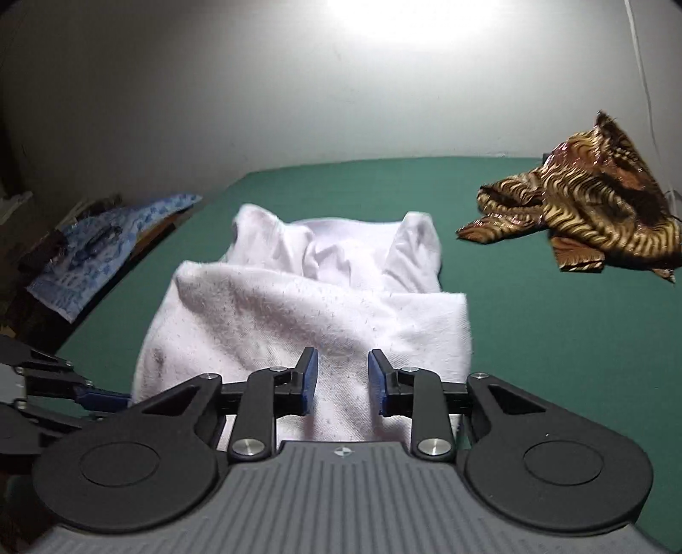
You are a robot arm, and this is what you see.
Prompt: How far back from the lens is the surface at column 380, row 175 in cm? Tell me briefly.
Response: The depth is 53.9 centimeters.

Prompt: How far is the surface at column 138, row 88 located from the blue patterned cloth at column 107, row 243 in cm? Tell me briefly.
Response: approx 45.6 centimeters

